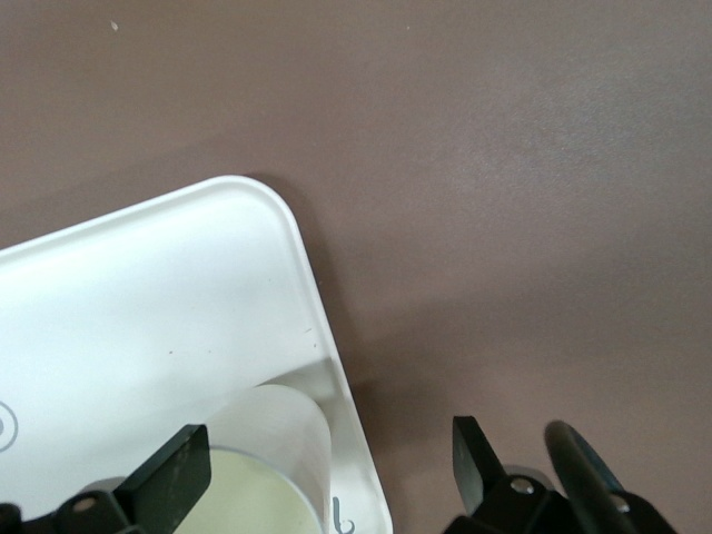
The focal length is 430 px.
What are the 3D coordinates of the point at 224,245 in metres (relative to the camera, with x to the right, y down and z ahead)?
(-0.068, -0.012, 0.216)

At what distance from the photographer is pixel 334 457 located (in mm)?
223

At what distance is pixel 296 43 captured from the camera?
207 mm

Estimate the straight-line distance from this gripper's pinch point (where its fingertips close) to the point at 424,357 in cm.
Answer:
7.2

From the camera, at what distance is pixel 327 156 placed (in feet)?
0.695

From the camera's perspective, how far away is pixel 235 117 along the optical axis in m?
0.213

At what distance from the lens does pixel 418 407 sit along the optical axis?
0.222 metres

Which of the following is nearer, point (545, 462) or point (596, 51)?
point (596, 51)

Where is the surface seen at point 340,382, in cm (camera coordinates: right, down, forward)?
(-0.9, 5.7, 21.6)

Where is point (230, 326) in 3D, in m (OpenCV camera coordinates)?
(-0.066, 0.030, 0.221)

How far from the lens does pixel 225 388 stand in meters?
0.224

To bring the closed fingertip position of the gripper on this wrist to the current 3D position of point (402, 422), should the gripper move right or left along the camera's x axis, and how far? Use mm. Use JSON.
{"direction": "right", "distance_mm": 33}

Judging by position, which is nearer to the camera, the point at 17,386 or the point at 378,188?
the point at 378,188

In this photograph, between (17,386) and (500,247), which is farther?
(17,386)

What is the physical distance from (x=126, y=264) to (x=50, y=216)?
0.050 meters

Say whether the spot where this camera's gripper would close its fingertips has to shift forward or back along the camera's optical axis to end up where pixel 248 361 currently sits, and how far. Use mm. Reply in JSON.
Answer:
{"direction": "forward", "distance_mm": 58}

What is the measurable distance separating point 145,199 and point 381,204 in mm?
122

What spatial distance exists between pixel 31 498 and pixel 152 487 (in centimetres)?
19.1

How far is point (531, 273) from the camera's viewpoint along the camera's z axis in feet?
0.690

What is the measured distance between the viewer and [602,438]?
216 mm

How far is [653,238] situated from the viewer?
0.671ft

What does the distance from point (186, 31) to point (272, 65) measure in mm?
46

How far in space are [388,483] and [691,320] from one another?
172 mm

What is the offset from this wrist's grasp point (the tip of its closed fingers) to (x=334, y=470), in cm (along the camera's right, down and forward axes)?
(-0.2, 4.5, 6.0)

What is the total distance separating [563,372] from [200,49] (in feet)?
0.792
